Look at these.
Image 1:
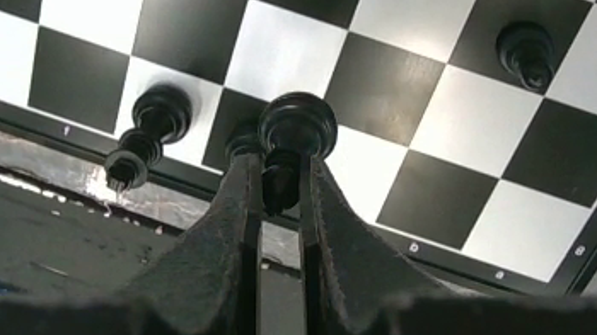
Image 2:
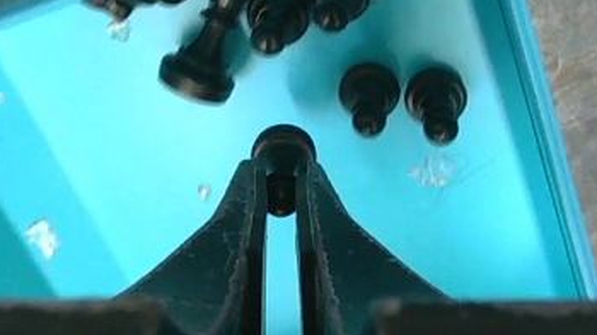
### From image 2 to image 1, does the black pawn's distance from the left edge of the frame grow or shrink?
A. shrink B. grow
B.

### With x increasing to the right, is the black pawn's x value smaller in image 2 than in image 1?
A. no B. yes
B.

